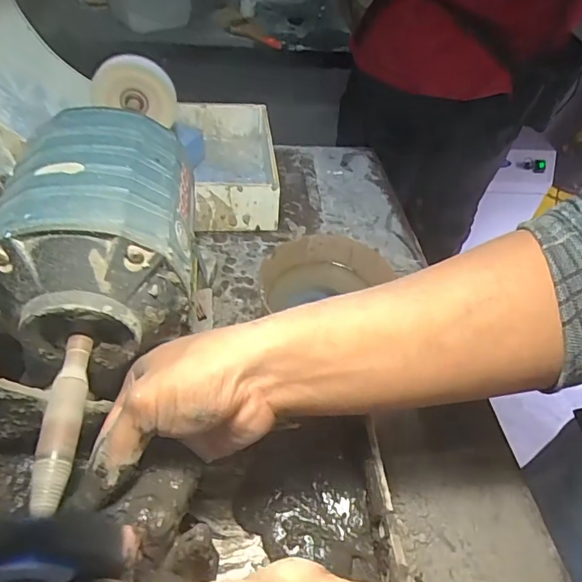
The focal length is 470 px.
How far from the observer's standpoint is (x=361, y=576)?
12.75 inches

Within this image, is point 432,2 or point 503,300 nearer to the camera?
point 503,300

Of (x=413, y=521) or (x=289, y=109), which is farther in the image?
(x=289, y=109)

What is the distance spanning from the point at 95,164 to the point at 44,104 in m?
0.376

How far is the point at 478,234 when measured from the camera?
155.1 centimetres

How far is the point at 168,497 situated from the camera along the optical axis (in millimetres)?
263

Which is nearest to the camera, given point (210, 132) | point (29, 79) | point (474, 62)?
point (29, 79)

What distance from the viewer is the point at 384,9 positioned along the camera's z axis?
761mm

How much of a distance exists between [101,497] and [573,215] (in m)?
0.325

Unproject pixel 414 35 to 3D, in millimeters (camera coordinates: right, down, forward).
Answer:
(205, -425, 784)

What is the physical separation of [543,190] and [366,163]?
1.085 meters

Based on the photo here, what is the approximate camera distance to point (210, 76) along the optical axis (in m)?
1.103

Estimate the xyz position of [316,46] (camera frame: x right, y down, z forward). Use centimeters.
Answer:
(5.5, -52.6, 101.5)

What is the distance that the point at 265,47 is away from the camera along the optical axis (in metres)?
0.967

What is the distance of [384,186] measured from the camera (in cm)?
66.3

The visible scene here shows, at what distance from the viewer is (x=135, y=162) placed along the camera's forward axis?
12.99 inches

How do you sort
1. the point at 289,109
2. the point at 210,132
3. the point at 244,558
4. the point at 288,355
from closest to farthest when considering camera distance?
the point at 288,355
the point at 244,558
the point at 210,132
the point at 289,109

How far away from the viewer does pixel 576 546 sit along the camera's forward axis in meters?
0.539

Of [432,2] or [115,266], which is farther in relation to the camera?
[432,2]

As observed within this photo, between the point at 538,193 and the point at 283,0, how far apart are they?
97.5cm

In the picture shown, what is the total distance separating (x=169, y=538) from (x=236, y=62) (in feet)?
3.339

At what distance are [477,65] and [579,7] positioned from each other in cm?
22.2

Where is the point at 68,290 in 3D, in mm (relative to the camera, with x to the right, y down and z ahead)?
(-134, -1, 283)
